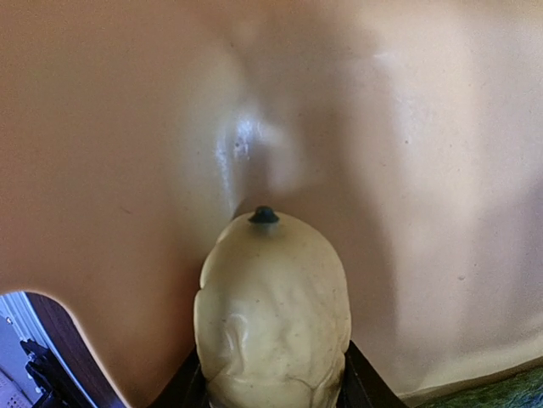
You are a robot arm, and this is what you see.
Prompt: Straight-line distance, the spot at <226, 223> to the spot at <121, 283> (millimetres)?
Response: Straight line: 41 mm.

Prompt: Quick sanity check: the spot at <442, 57> more than 200 mm out from the camera?
Response: No.

Prompt: Of the two, the spot at <411, 201> and the spot at <121, 283>, which one is farther back?
Response: The spot at <411, 201>, by depth.

Prompt: Taking depth into account, what's the distance between the spot at <442, 57> and the spot at <271, 59> (millimetres)?
Response: Estimated: 51 mm.

